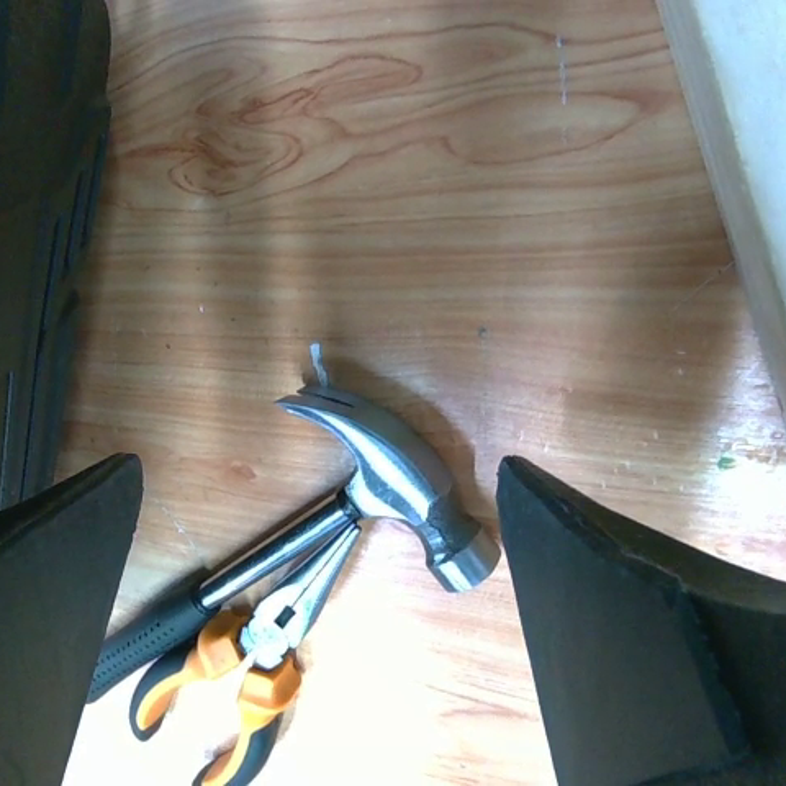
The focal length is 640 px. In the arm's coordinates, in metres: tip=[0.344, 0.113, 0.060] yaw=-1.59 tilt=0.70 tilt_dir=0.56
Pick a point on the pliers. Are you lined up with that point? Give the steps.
Pliers: pixel (267, 634)
Going straight down, the gripper lands at: (363, 433)
Gap right in the picture ≈ -0.035 m
Gap up in the picture ≈ -0.080 m
Picture right, in the arm's axes = (cos(yaw), sin(yaw)) = (cos(-1.59), sin(-1.59)) = (-0.019, -1.000)
Picture up, in the arm's axes = (-sin(yaw), cos(yaw)) = (1.000, -0.019)
Move = gap right × picture right + gap up × picture up = -0.035 × (-0.019, -1.000) + (-0.080) × (1.000, -0.019) = (-0.079, 0.037) m
Target = tip + move = (0.344, 0.113) + (-0.079, 0.037) = (0.265, 0.150) m
Length of the move = √((-0.079)² + 0.037²) = 0.087 m
Lined up (within 0.02 m)? 0.087 ≥ 0.02, so no
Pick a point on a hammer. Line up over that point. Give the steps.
Hammer: pixel (402, 482)
Going straight down, the gripper lands at: (363, 433)
Gap right in the picture ≈ 0.012 m
Gap up in the picture ≈ -0.012 m
Picture right, in the arm's axes = (cos(yaw), sin(yaw)) = (cos(-1.59), sin(-1.59)) = (-0.019, -1.000)
Picture up, in the arm's axes = (-sin(yaw), cos(yaw)) = (1.000, -0.019)
Move = gap right × picture right + gap up × picture up = 0.012 × (-0.019, -1.000) + (-0.012) × (1.000, -0.019) = (-0.012, -0.012) m
Target = tip + move = (0.344, 0.113) + (-0.012, -0.012) = (0.332, 0.101) m
Length of the move = √((-0.012)² + (-0.012)²) = 0.017 m
Already lined up (within 0.02 m)? 0.017 < 0.02, so yes
